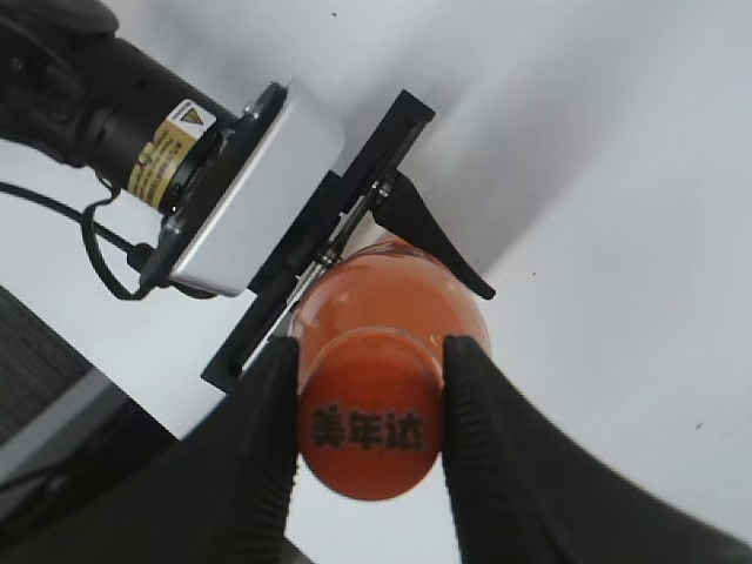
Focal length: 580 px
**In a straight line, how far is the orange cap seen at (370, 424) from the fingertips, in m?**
roughly 0.012 metres

